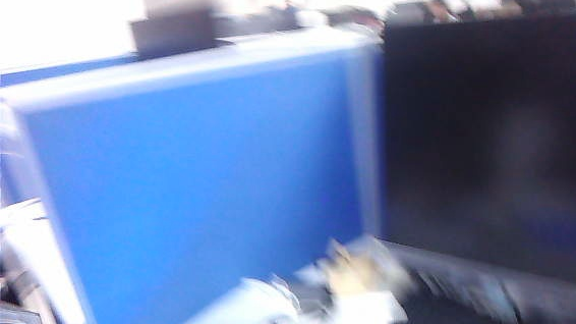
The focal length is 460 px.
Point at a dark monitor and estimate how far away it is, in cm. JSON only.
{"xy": [519, 144], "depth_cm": 51.1}
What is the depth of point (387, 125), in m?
0.62
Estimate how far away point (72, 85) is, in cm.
59.6
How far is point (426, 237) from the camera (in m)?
0.66
